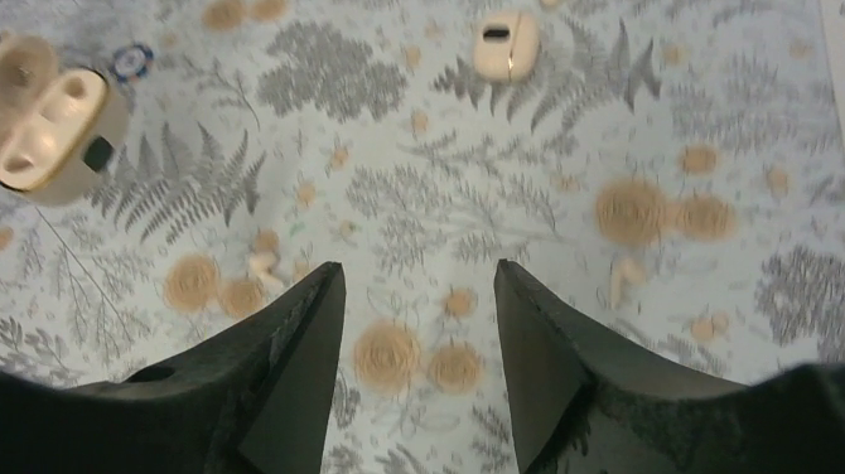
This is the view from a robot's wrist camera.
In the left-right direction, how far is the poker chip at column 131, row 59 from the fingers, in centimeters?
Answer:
24.7 cm left
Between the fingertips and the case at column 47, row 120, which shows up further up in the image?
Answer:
The case at column 47, row 120
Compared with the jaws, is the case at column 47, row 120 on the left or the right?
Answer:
Left
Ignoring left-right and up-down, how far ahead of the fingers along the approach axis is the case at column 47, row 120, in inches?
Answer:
About 2.8 in
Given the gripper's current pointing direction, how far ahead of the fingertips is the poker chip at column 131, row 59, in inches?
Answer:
About 12.3 in
